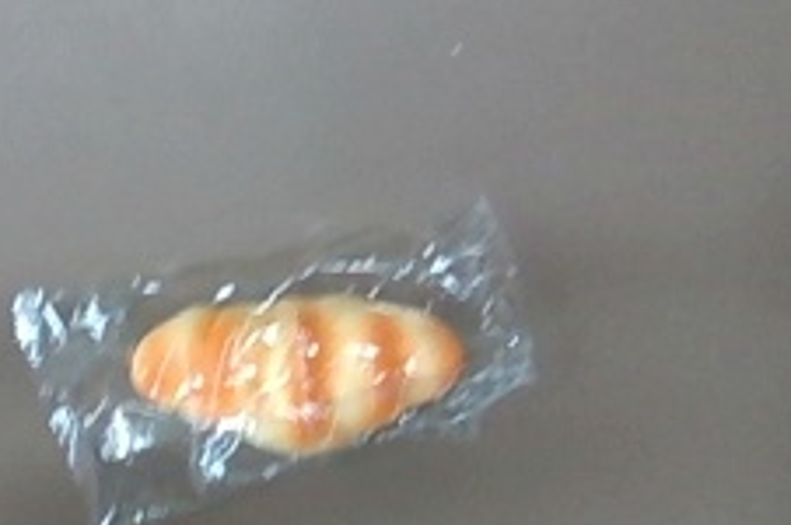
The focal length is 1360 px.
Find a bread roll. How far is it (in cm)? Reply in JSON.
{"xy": [295, 365], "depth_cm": 53.2}
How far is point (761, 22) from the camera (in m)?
0.55
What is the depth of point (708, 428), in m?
0.57
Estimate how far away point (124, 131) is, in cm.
55.2
